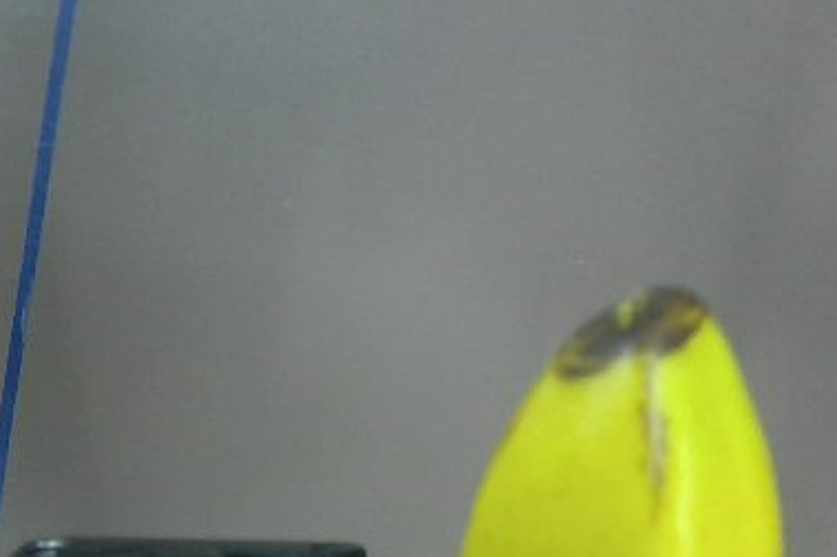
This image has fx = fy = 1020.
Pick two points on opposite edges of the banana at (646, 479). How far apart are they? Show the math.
Real span ≈ 3.7 cm
Endpoints: (477, 493), (772, 469)
Apparent span = sqrt((772 - 477)^2 + (493 - 469)^2) = 296 px
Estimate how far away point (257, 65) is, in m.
0.41
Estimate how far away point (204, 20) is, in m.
0.42
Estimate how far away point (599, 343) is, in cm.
12.6
